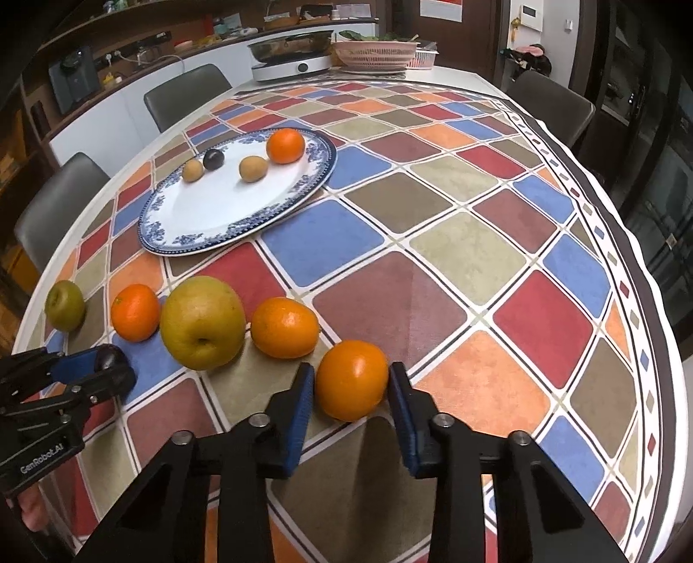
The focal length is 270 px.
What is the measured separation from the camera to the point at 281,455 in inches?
2.56

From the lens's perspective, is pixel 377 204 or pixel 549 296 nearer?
pixel 549 296

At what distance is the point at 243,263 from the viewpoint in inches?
6.90

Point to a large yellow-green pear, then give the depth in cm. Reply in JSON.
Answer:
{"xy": [202, 323], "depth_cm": 10.6}

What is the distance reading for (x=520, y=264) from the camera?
16.4 centimetres

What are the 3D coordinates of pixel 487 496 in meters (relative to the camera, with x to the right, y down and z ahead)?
(0.067, 0.097, 0.092)

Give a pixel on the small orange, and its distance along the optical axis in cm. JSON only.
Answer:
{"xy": [352, 380], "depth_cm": 10.3}

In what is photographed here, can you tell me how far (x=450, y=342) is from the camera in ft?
0.45

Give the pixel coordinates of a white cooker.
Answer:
(295, 65)

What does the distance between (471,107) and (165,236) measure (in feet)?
1.71

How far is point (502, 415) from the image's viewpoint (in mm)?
113

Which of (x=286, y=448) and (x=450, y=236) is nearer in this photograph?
(x=286, y=448)

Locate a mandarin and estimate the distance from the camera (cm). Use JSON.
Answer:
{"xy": [135, 313], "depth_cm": 12.8}

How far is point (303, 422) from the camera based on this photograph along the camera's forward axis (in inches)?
3.50

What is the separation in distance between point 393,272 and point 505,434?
115 millimetres

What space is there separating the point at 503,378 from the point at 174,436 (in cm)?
15.1

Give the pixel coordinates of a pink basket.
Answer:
(376, 54)

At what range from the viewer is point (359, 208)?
19.8 cm

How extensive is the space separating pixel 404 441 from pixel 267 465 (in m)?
0.04

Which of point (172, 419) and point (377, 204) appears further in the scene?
point (377, 204)

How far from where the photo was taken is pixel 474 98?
0.41 metres

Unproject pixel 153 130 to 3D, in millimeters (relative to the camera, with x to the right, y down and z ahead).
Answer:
(-868, -742, 756)
